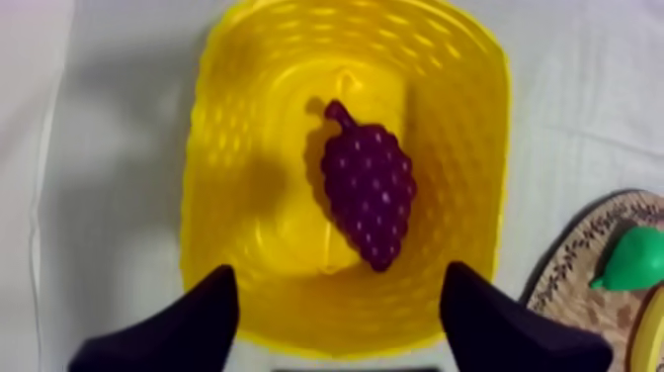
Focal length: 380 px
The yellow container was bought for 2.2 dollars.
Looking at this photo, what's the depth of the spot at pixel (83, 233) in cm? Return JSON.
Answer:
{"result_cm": 31.7}
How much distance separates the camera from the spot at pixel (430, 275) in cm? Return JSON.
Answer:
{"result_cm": 27.4}
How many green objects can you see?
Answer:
There is one green object.
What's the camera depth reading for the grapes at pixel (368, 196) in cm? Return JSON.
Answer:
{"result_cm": 26.6}
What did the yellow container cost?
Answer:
The yellow container cost 2.2 dollars.
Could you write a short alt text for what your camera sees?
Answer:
A toy bunch of purple grapes lies in a yellow basket on a white cloth, with a robot gripper in the foreground.
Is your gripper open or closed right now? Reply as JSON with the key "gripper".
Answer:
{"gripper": "open"}
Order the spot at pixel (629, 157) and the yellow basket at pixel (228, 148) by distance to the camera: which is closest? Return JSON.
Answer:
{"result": "yellow basket at pixel (228, 148)"}
